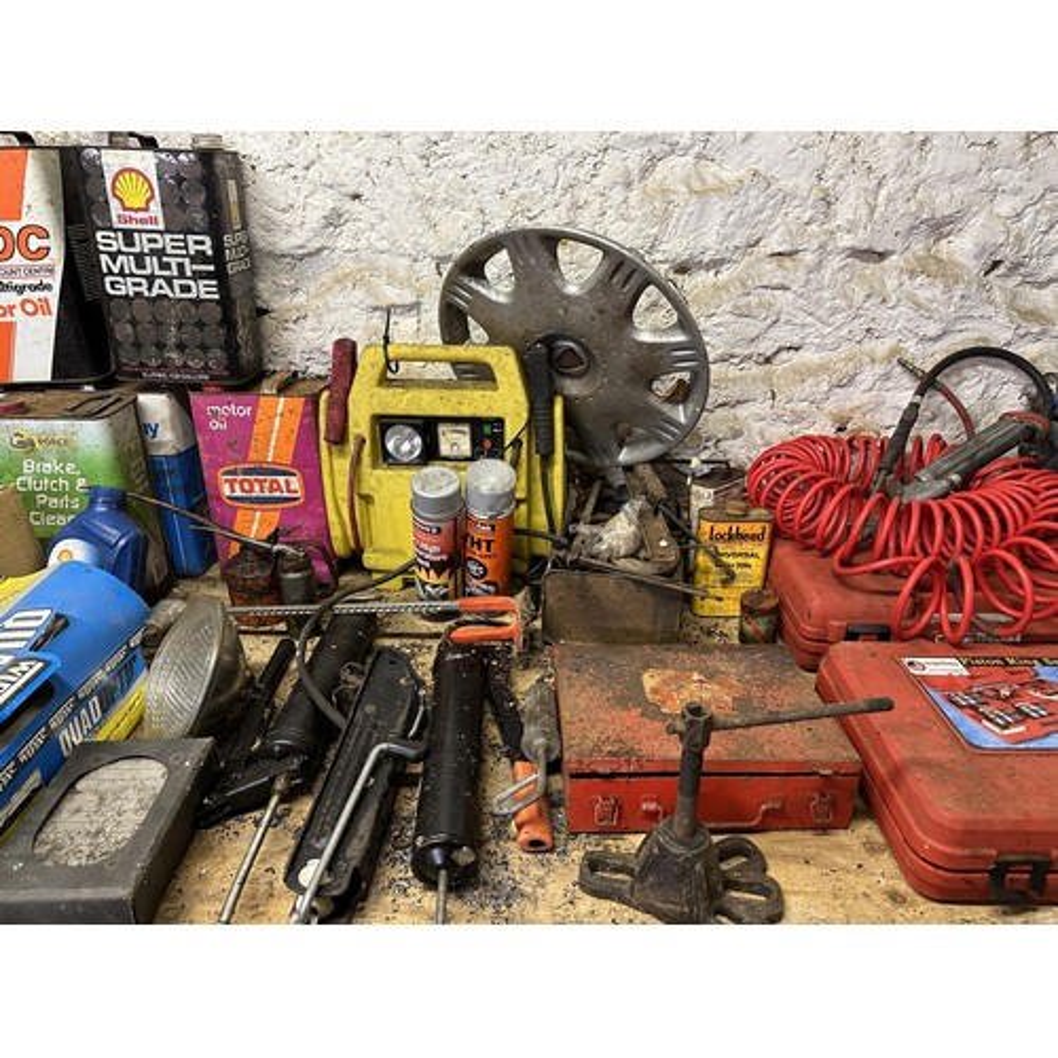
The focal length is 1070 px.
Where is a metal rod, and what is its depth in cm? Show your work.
Location: (348, 608)
Endpoints: (227, 610), (462, 608)
Size in the image = √((462 − 227)² + (610 − 608)²) = 235 px
Actual size ≈ 25.4 cm
Depth = focal length × actual size ÷ size in the image = 1070 × 25.4 ÷ 235 = 115.7 cm
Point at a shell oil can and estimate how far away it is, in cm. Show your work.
Location: (170, 259)
Endpoints: (134, 136), (206, 384)
Size in the image = √((206 − 134)² + (384 − 136)²) = 258 px
Actual size ≈ 28.9 cm
Depth = focal length × actual size ÷ size in the image = 1070 × 28.9 ÷ 258 = 119.9 cm
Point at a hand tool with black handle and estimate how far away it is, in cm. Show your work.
Location: (295, 739)
Endpoints: (219, 921), (356, 614)
Size in the image = √((356 − 219)² + (921 − 614)²) = 336 px
Actual size ≈ 31.3 cm
Depth = focal length × actual size ÷ size in the image = 1070 × 31.3 ÷ 336 = 99.7 cm
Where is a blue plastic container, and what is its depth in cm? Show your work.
Location: (104, 538)
Endpoints: (77, 515), (144, 572)
Size in the image = √((144 − 77)² + (572 − 515)²) = 88 px
Actual size ≈ 9.6 cm
Depth = focal length × actual size ÷ size in the image = 1070 × 9.6 ÷ 88 = 116.7 cm
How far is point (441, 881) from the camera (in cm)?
88.5
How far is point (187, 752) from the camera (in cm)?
95.4
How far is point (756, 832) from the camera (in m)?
0.96
